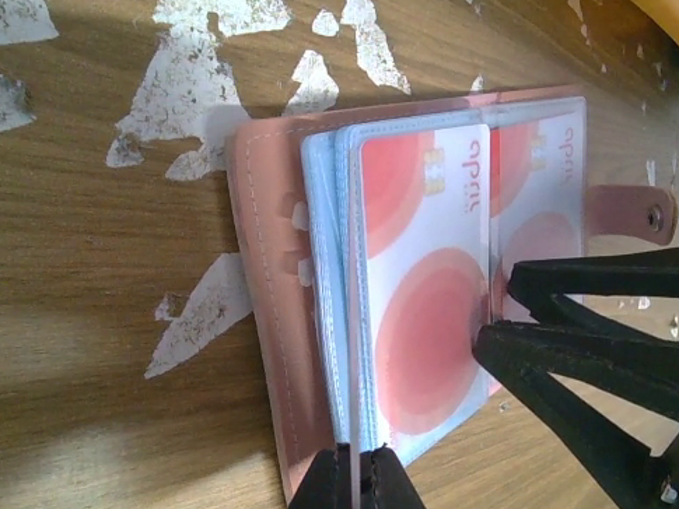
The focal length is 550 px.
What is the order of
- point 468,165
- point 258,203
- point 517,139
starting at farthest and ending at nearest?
1. point 517,139
2. point 468,165
3. point 258,203

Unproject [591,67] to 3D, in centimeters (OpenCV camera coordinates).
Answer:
(10.1, -7.5, 22.1)

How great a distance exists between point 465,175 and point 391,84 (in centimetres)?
3.1

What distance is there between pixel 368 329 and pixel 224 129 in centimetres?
5.6

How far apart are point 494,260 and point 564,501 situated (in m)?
0.162

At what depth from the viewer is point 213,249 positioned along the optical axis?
11.8 centimetres

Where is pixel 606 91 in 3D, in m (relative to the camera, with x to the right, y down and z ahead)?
(0.114, -0.069, 0.234)

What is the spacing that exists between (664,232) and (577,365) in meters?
0.087

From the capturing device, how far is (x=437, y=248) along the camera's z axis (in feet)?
0.482

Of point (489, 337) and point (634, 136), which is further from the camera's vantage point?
point (634, 136)

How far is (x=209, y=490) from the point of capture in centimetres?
12.3

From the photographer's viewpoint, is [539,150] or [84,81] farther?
[539,150]

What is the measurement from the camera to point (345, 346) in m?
0.128

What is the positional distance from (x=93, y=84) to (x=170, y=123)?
0.049 feet

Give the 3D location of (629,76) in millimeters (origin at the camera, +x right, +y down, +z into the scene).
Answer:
(131, -80, 247)

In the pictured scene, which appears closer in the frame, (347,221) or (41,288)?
(41,288)

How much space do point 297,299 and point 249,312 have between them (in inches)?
0.45

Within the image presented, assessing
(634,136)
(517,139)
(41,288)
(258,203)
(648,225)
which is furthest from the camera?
(634,136)

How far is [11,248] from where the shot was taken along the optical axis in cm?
9.3

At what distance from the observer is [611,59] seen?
0.233 metres

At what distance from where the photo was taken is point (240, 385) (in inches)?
4.96

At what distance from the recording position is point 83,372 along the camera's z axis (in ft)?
0.336

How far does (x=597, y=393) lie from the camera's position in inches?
10.67
